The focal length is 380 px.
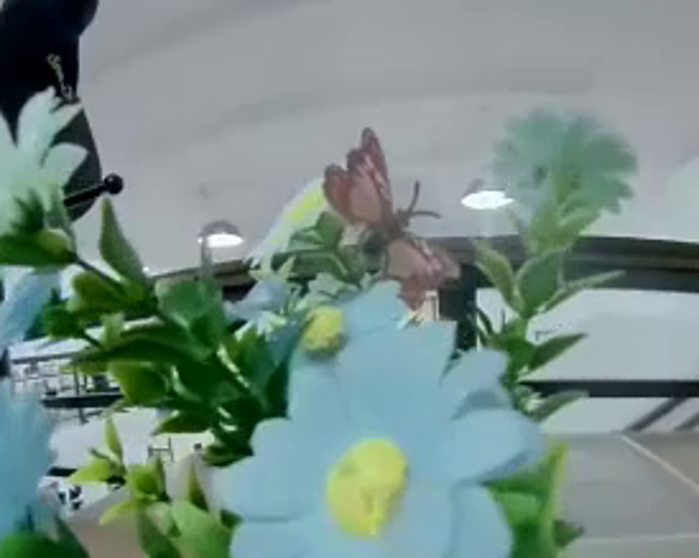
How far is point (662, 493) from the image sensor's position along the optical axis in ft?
0.661

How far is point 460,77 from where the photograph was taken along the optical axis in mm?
3869

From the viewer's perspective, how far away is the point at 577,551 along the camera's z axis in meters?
0.138

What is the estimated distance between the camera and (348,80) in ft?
13.001

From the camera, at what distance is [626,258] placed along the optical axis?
1.733 ft

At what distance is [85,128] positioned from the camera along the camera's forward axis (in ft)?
1.406
